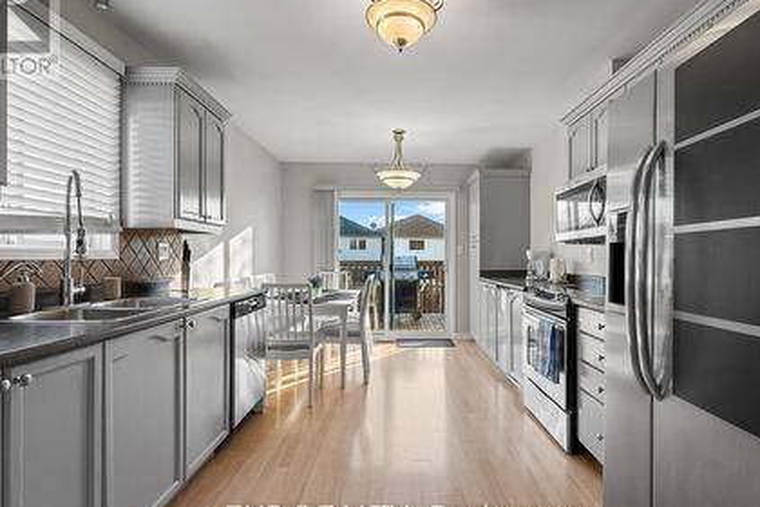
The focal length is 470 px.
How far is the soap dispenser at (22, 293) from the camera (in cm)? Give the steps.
Endpoints: (23, 266), (23, 314)
True size ≈ 19.7 cm
Size in pixels = 314 − 266 = 48 px
Depth = focal length × true size / size in pixels = 470 × 19.7 / 48 = 192.9 cm
